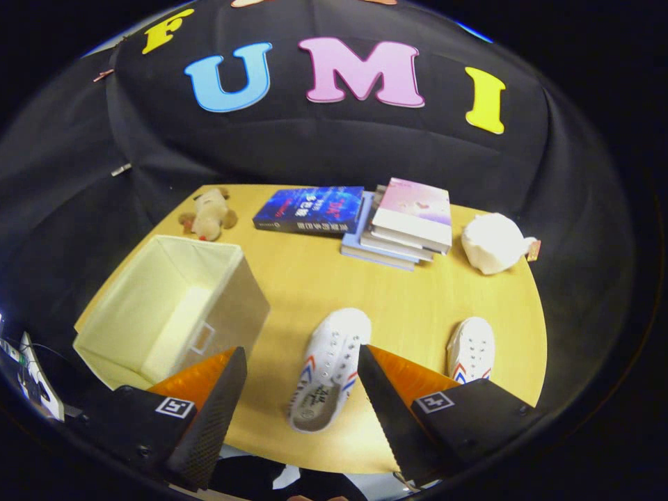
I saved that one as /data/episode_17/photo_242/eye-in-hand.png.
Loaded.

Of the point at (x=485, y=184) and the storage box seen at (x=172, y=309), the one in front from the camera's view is the storage box seen at (x=172, y=309).
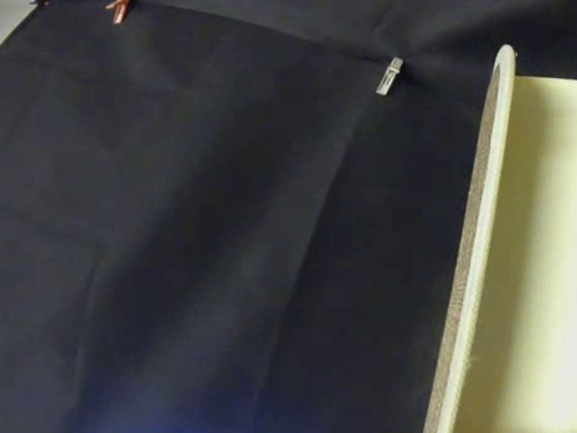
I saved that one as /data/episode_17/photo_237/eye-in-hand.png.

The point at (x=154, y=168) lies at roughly 0.790 meters from the camera.
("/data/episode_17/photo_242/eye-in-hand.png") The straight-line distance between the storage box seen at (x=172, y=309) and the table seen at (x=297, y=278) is 0.273 meters.
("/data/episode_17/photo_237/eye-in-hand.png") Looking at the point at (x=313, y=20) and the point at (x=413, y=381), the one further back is the point at (x=313, y=20).
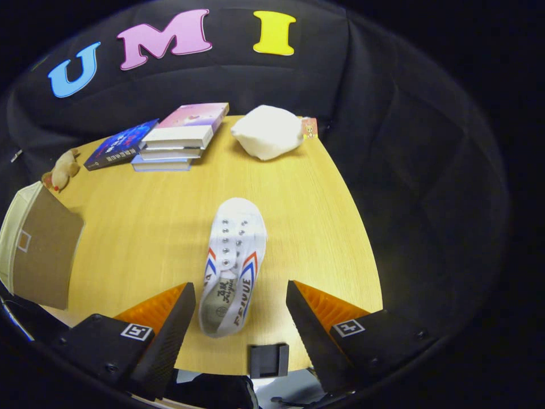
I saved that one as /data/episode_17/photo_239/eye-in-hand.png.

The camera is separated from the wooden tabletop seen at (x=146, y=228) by 0.296 meters.
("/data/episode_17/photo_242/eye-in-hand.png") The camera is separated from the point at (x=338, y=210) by 0.518 meters.
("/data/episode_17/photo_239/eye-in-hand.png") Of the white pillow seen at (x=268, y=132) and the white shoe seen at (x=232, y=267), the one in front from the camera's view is the white shoe.
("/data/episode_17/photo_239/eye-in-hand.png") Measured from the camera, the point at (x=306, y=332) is 0.089 meters away.
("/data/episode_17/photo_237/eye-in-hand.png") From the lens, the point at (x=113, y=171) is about 0.780 meters away.
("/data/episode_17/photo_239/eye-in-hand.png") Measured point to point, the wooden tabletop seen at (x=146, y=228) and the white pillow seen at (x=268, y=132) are 0.340 meters apart.
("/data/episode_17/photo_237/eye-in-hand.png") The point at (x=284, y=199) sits 0.800 meters from the camera.
